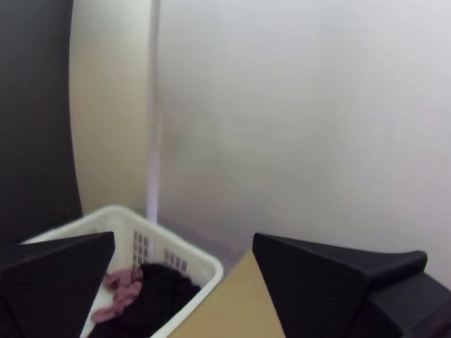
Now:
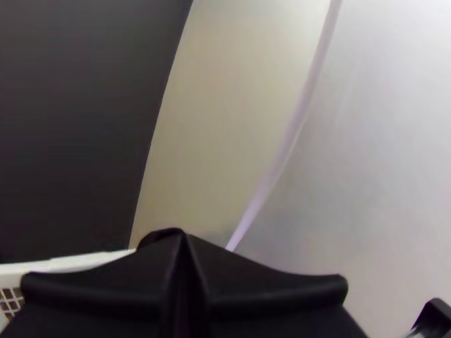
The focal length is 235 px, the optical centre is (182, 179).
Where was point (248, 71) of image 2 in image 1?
[116, 77]
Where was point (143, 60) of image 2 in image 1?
[49, 95]
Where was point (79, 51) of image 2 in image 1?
[2, 106]
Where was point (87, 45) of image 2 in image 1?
[6, 99]
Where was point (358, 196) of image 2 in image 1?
[211, 128]
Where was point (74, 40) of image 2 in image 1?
out of view
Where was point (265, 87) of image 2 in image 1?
[129, 84]
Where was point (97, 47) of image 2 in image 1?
[13, 98]
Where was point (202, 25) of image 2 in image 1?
[81, 54]
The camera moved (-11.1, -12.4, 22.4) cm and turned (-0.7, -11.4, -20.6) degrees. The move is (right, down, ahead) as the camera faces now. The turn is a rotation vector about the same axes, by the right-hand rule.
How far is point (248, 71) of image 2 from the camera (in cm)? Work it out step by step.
In image 1: (116, 77)
Lens distortion: too large to triangulate
Depth: about 54.6 cm
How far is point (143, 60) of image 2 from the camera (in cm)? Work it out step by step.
In image 1: (49, 95)
Lens distortion: too large to triangulate
Depth: about 74.8 cm
